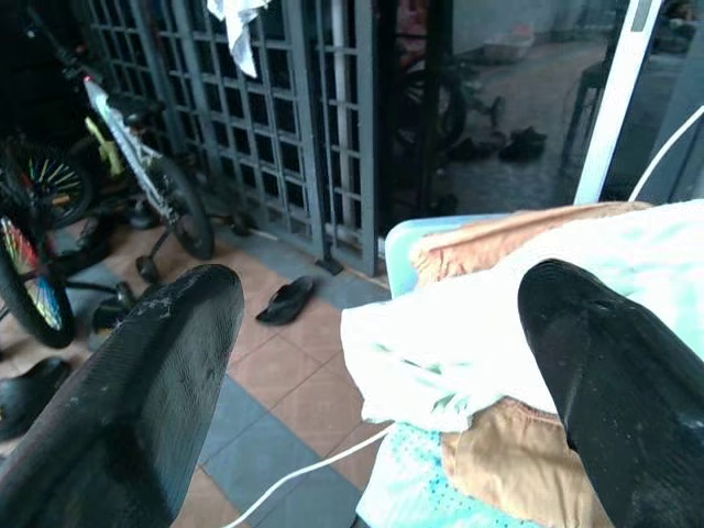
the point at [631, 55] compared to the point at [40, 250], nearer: the point at [631, 55]
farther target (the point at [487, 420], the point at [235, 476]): the point at [235, 476]
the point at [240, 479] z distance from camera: 948 millimeters
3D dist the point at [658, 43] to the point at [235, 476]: 1216 millimeters
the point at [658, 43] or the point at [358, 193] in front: the point at [658, 43]
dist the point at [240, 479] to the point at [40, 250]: 873 millimeters
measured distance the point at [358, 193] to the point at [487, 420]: 1077 millimeters
